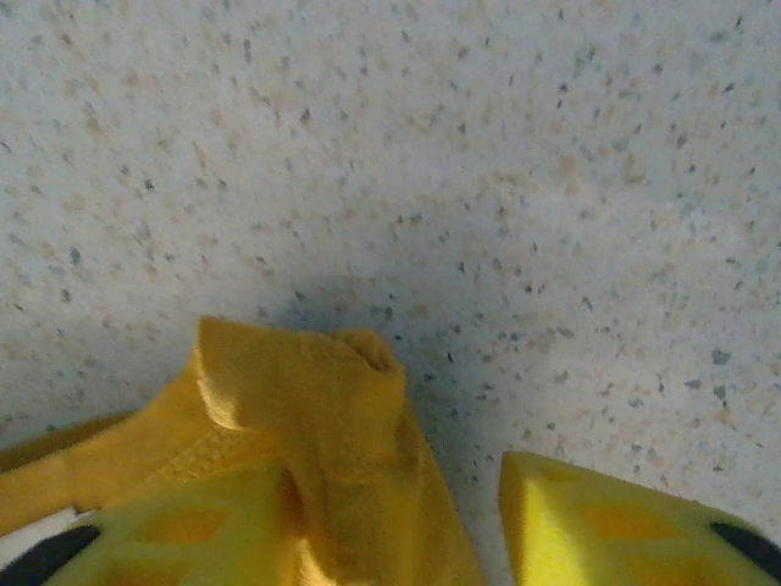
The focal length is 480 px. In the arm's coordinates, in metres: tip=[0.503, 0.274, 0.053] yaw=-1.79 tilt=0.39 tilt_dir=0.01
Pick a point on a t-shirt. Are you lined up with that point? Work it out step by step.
T-shirt: at (305, 414)
Where the gripper would land: (399, 474)
Offset right in the image ≈ -0.018 m
Offset up in the image ≈ 0.012 m
Image right, in the arm's axes = (cos(yaw), sin(yaw)) = (cos(-1.79), sin(-1.79)) = (-0.217, -0.976)
Image up, in the arm's axes = (-sin(yaw), cos(yaw)) = (0.976, -0.217)
Move = offset right · image right + offset up · image up = -0.018 · (-0.217, -0.976) + 0.012 · (0.976, -0.217) = (0.016, 0.015) m
Goal = tip + move = (0.503, 0.274) + (0.016, 0.015) = (0.519, 0.289) m
Distance to move = √(0.016² + 0.015²) = 0.022 m
Lined up (within 0.02 m)? 0.022 ≥ 0.02, so no
